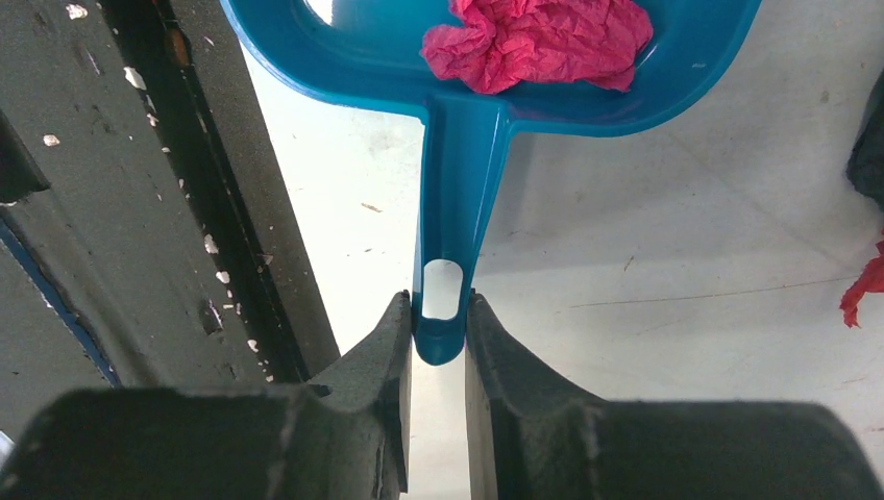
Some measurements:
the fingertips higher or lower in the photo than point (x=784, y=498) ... Higher
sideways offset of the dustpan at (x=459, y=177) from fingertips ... Right: 0.005 m
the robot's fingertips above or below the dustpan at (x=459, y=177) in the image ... Below
